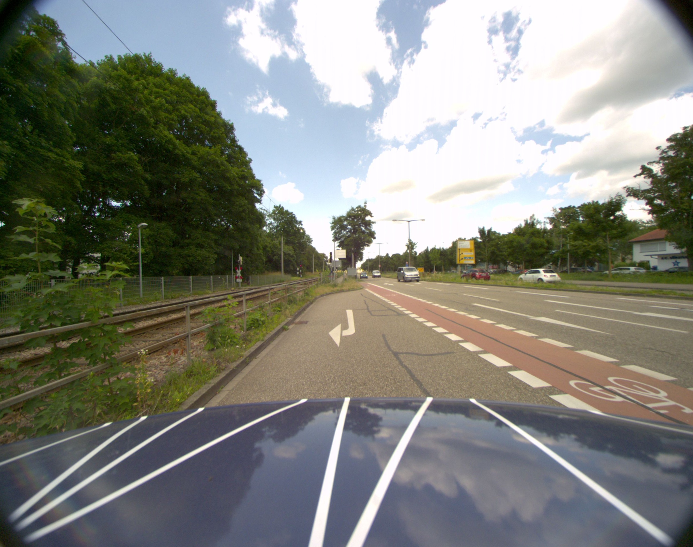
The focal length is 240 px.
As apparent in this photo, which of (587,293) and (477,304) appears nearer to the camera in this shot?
(477,304)

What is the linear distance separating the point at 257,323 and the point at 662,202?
40098 mm

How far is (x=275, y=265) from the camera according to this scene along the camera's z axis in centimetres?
5733

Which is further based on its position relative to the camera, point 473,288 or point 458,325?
point 473,288

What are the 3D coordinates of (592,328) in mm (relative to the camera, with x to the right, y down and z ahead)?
(6230, 1339, 6192)

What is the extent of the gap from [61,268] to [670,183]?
52.3 m

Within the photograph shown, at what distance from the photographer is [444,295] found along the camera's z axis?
1462cm

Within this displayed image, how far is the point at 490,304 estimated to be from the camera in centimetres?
1072

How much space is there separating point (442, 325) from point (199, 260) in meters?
19.6

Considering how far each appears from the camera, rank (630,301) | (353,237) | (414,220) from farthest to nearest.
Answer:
1. (414,220)
2. (353,237)
3. (630,301)

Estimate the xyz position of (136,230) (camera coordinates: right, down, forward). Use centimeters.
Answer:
(-1384, -297, 1592)

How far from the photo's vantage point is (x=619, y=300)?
10.3 metres

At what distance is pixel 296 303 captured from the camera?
10.4 m

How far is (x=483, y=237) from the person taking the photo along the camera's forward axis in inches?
1707

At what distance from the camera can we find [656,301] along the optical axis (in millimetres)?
9861

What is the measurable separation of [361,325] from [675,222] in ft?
118

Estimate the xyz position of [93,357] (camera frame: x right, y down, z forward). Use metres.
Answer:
(-2.36, 0.75, 2.25)

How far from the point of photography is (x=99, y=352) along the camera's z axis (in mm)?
2285

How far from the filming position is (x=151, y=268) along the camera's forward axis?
795 inches

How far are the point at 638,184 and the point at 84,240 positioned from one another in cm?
4821

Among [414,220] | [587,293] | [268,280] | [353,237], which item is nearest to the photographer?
[587,293]

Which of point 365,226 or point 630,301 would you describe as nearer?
point 630,301

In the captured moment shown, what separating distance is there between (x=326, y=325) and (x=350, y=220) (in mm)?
35708
